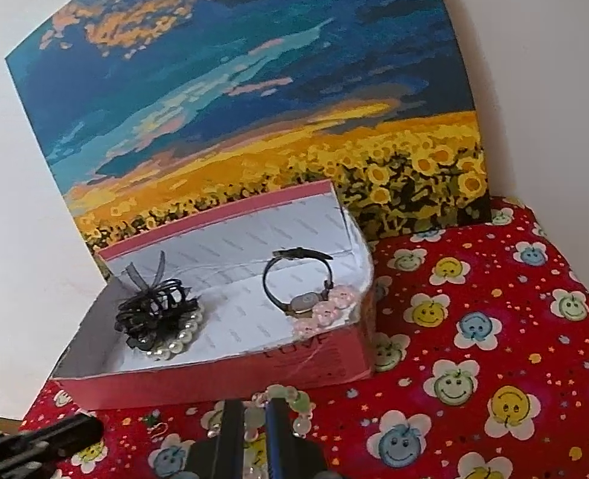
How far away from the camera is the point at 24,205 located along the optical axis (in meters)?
0.48

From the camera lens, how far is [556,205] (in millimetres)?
391

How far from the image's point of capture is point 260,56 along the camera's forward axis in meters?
0.33

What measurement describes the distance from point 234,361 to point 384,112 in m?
0.26

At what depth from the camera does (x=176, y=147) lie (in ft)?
1.25

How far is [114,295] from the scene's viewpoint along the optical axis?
0.39 meters

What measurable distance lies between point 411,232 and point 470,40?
229 millimetres

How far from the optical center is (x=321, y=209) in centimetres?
34.7

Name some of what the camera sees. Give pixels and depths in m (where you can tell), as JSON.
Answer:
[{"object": "sunflower painting", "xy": [250, 78], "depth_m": 0.342}, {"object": "clear bead bracelet", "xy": [299, 409]}]

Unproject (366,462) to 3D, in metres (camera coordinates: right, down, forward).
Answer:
(0.046, 0.126, 0.184)

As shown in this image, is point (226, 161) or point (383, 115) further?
point (226, 161)

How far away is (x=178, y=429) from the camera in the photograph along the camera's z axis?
0.24m

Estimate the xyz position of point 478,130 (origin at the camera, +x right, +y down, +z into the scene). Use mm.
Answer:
(183, -115, 329)

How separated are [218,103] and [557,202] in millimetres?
419

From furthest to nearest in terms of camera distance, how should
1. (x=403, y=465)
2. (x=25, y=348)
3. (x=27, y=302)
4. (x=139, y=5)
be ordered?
(x=25, y=348) → (x=27, y=302) → (x=139, y=5) → (x=403, y=465)

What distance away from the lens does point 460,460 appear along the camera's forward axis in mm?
165

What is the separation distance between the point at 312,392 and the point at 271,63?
0.967ft

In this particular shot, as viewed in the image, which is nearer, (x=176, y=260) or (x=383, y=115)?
(x=383, y=115)
